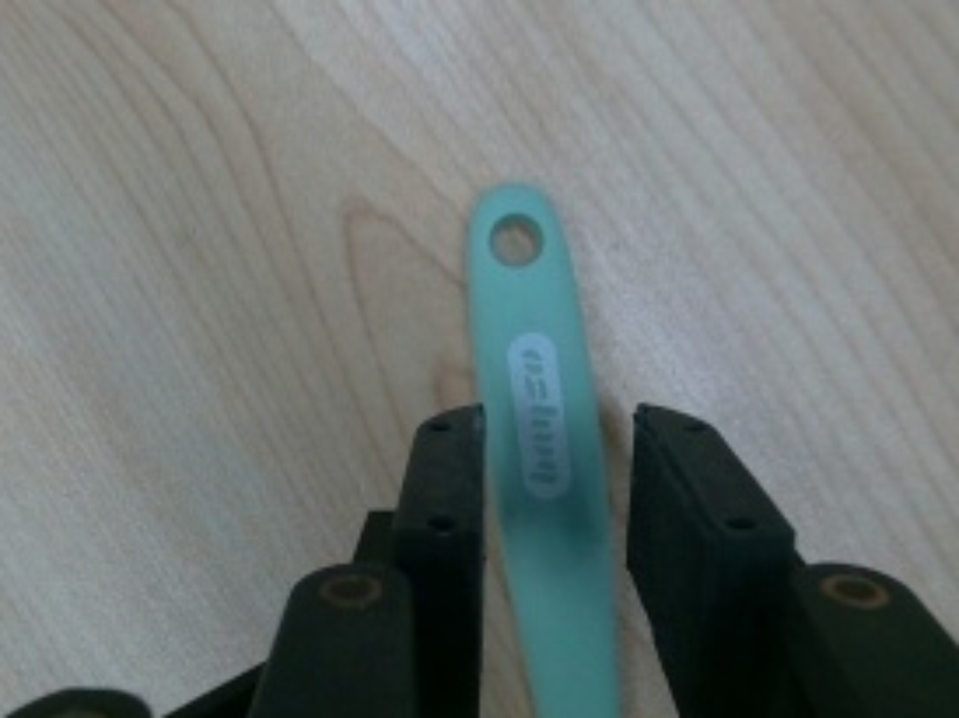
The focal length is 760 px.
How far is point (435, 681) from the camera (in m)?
0.07
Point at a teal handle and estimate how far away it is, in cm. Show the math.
Pixel: (544, 453)
Edges: (500, 520), (608, 507)
Span in the image = √((608 - 500)² + (520 - 507)²) = 109 px
True span ≈ 1.4 cm
Depth = focal length × true span / span in the image = 760 × 1.4 / 109 = 9.8 cm
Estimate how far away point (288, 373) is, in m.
0.12
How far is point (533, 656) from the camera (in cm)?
9.8
